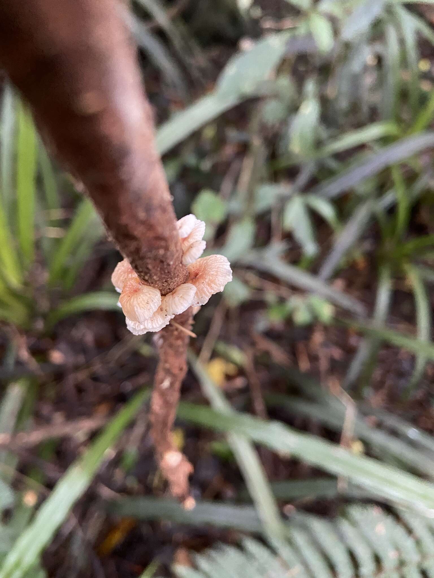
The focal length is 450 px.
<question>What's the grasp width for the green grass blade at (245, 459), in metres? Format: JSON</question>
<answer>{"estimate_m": 0.018}</answer>
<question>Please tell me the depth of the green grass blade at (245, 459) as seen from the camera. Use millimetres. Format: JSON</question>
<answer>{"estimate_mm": 382}</answer>
